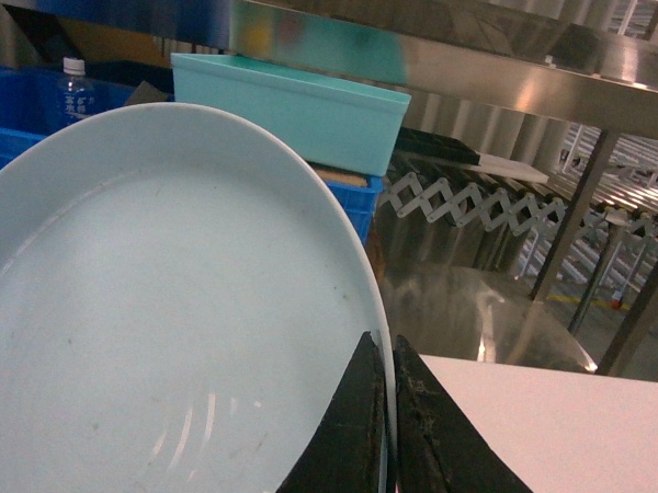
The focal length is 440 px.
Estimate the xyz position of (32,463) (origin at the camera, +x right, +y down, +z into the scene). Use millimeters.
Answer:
(-84, 62, 126)

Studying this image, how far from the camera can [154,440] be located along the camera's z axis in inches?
4.76

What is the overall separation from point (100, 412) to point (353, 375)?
0.293 ft

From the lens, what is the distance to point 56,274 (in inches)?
5.84

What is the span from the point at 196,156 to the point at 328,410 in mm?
93

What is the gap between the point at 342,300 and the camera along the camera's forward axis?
10.7cm

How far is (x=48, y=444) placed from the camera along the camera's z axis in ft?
0.420

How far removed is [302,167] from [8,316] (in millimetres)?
114

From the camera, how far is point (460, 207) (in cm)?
156.6

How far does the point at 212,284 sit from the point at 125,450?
0.051 metres

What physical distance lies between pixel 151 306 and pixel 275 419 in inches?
2.14

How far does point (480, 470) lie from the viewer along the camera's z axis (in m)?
0.063

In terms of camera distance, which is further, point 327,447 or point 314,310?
point 314,310

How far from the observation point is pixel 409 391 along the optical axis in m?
0.078

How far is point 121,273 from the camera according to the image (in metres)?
0.143

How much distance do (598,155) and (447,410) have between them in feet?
4.654

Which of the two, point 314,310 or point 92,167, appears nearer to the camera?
point 314,310

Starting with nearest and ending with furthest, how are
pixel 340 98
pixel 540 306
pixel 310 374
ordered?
pixel 310 374 < pixel 340 98 < pixel 540 306

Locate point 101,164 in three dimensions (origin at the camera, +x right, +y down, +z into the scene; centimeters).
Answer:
(-7.4, -2.7, 14.5)

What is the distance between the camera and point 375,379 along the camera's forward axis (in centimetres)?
8.1

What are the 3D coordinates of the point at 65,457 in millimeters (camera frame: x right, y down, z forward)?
(-74, 60, 125)

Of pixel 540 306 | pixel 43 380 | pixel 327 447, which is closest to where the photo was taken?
pixel 327 447

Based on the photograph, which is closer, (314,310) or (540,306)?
(314,310)
